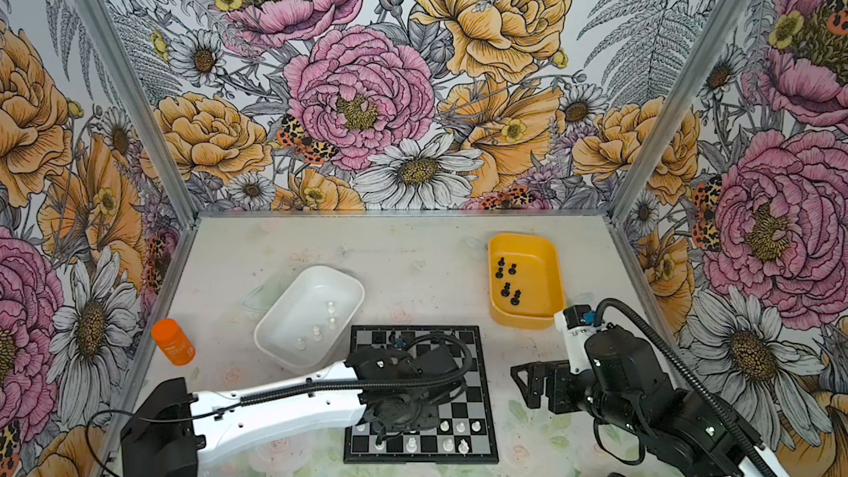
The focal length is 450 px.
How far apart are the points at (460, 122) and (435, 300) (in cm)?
42.8
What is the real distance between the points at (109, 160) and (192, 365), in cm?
46.0
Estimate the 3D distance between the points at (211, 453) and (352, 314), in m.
0.55
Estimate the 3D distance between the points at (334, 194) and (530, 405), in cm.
79.7
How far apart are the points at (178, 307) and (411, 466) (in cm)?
64.2
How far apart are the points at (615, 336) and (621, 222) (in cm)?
87.2
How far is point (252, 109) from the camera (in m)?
1.05
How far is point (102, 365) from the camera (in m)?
0.90
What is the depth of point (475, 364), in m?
0.94
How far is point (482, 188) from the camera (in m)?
1.23
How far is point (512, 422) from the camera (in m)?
0.88
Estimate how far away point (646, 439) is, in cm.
49.7
